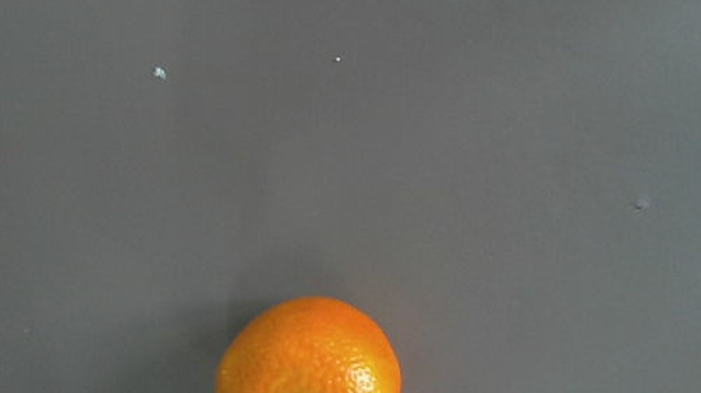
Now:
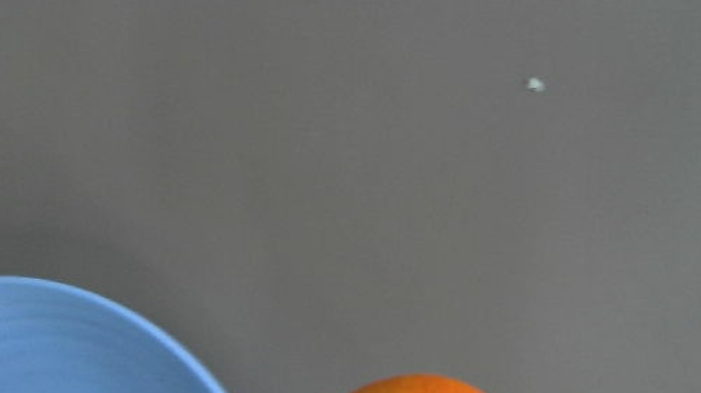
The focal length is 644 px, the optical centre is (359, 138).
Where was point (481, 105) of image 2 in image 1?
[118, 89]
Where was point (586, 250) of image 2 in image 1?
[194, 212]
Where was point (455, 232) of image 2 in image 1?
[92, 196]
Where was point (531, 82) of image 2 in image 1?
[157, 71]
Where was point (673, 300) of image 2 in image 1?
[260, 254]
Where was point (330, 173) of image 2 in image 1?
out of view
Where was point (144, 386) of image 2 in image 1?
out of view
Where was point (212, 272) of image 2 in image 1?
out of view
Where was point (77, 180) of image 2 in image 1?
out of view
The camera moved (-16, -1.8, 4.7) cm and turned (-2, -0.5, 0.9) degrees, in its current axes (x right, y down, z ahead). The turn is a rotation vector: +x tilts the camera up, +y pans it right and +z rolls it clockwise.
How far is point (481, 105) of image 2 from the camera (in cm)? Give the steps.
Same point in image 1: (118, 89)
Lens distortion: small
Corrected for the turn = (118, 89) rotated by (2, 0.5, -0.9) degrees = (123, 70)
Parallax in x = 123 - 481 = -358 px
Pixels from centre = 123 - 359 = -236 px
Depth = (focal length · move right - pixels from centre · move ahead) / parallax = (644 · (-16) - (-236) · 4.7) / (-358) = (-10304 - (-1109.2)) / (-358) = -9194.8 / (-358) = 25.7 cm
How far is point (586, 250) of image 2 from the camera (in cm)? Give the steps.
Same point in image 1: (194, 212)
Lens distortion: small
Corrected for the turn = (194, 212) rotated by (2, 0.5, -0.9) degrees = (202, 192)
Parallax in x = 202 - 586 = -384 px
Pixels from centre = 202 - 359 = -157 px
Depth = (focal length · move right - pixels from centre · move ahead) / parallax = (644 · (-16) - (-157) · 4.7) / (-384) = (-10304 - (-737.9)) / (-384) = -9566.1 / (-384) = 24.9 cm
